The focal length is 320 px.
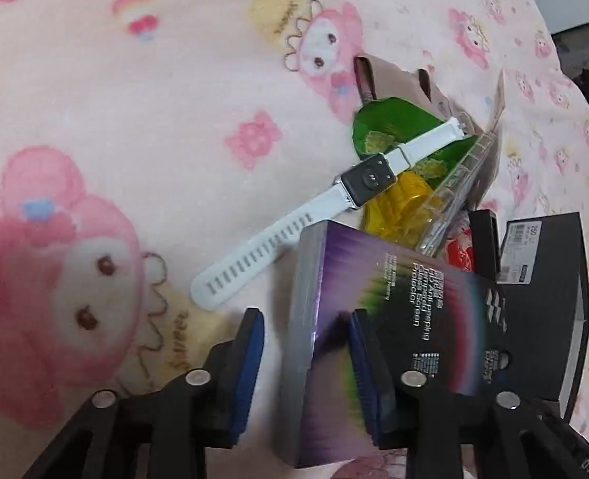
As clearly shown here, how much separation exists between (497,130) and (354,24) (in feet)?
0.505

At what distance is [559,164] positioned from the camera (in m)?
0.593

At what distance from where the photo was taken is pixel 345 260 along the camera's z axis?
0.388 ft

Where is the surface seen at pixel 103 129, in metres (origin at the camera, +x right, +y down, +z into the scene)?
(-0.069, -0.039, 0.096)

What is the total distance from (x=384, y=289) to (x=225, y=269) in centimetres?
6.6

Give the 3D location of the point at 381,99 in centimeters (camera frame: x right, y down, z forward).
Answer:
(5.3, -8.6, 17.7)

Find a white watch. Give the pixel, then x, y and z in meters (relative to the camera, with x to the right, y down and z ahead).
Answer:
(306,210), at (0.006, -0.014, 0.153)

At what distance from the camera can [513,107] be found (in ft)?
1.118

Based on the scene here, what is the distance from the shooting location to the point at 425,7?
9.39 inches

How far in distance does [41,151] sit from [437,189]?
0.209m

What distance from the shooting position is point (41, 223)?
0.079 m

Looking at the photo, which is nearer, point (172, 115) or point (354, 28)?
point (172, 115)

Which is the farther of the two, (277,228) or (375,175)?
(375,175)

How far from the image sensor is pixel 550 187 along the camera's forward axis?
54.4 cm

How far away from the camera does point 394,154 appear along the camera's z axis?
184mm

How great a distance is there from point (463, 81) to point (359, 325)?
0.309 metres

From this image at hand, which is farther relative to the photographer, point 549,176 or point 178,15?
point 549,176

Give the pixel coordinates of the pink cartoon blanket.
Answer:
(72, 105)

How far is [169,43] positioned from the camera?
10.9 centimetres
